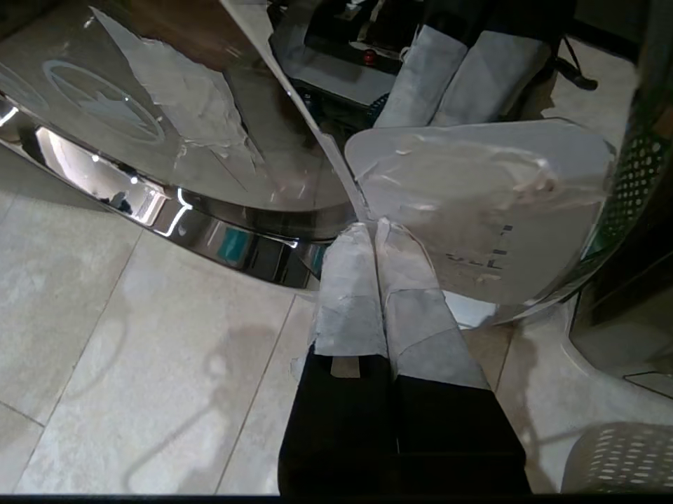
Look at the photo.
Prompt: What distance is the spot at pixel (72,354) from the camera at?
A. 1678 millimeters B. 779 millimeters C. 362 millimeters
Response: B. 779 millimeters

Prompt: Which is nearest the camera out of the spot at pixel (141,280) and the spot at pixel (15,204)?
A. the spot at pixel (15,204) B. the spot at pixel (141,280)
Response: B. the spot at pixel (141,280)

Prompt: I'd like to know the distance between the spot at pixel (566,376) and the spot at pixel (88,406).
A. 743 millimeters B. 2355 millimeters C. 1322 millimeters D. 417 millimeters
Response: A. 743 millimeters

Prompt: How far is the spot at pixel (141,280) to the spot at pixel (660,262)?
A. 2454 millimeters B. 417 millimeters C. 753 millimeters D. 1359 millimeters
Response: C. 753 millimeters

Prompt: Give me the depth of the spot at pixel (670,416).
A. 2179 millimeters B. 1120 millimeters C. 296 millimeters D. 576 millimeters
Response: D. 576 millimeters

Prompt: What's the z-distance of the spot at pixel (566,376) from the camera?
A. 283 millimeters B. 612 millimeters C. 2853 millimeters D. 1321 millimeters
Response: B. 612 millimeters

